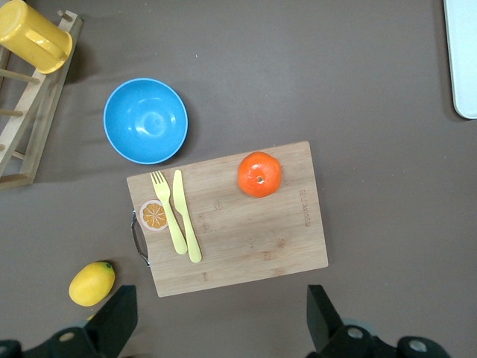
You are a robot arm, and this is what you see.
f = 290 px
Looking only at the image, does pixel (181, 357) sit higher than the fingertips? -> no
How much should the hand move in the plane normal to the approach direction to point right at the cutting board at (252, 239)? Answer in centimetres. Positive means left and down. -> [-3.0, 7.3]
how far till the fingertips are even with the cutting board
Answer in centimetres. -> 36.1
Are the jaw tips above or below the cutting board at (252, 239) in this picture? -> below
